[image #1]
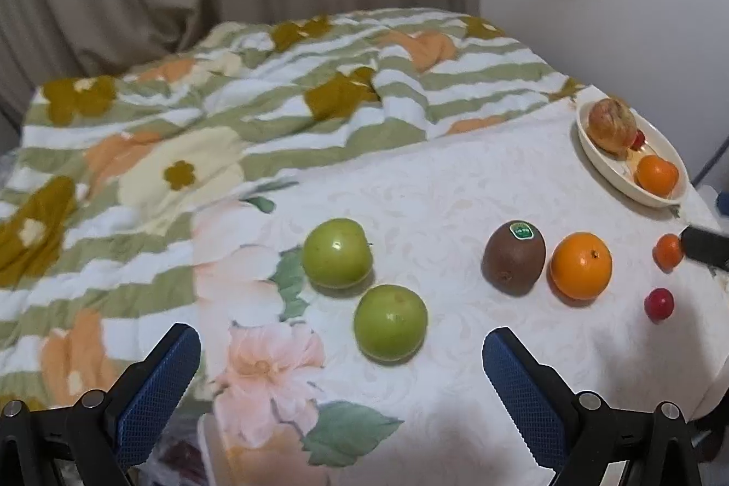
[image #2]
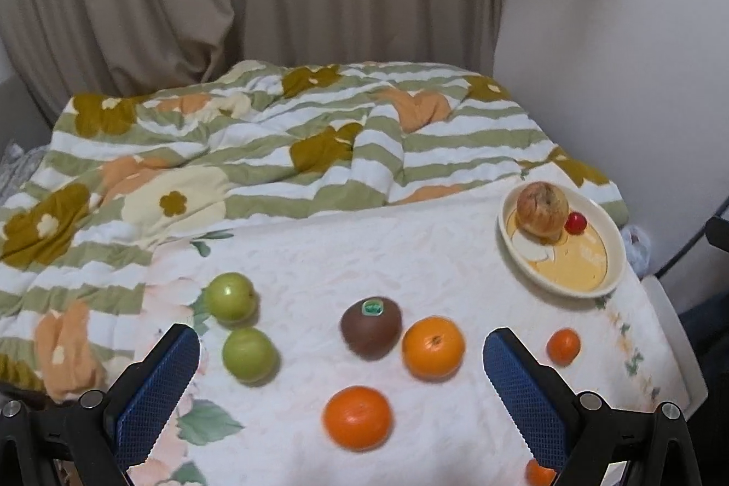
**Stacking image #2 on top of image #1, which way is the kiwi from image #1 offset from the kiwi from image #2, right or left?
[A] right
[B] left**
[A] right

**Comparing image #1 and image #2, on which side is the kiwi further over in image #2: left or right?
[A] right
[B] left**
[B] left

